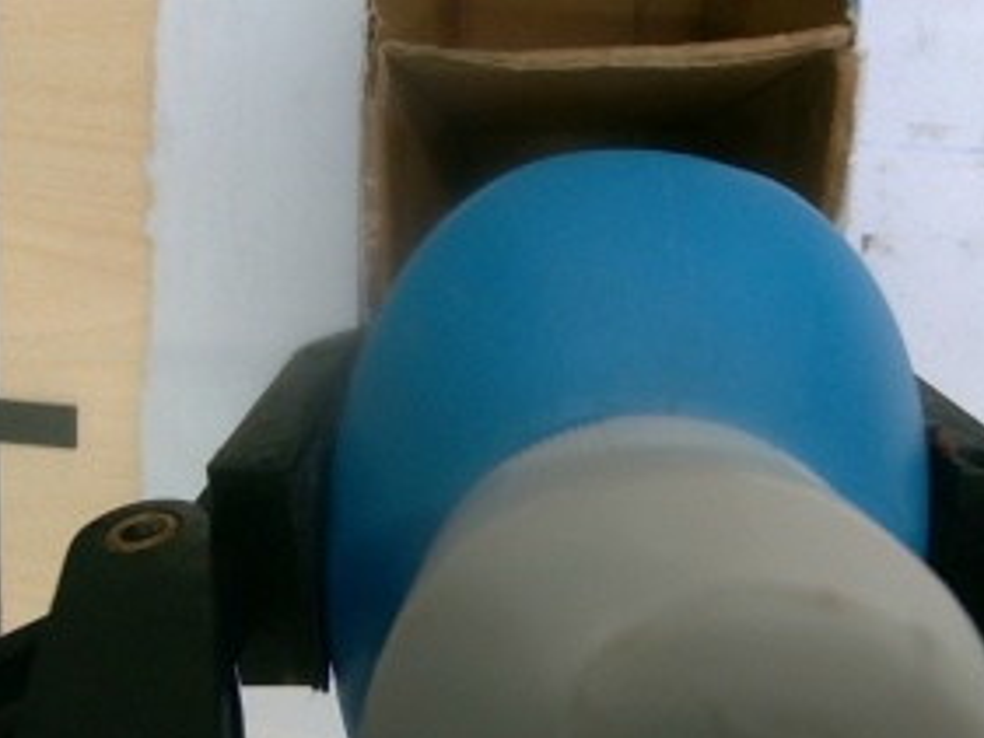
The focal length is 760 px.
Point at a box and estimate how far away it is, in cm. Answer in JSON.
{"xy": [576, 29], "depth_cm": 30.1}
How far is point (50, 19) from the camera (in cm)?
32.1
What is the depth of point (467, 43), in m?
0.30
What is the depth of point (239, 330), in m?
0.32
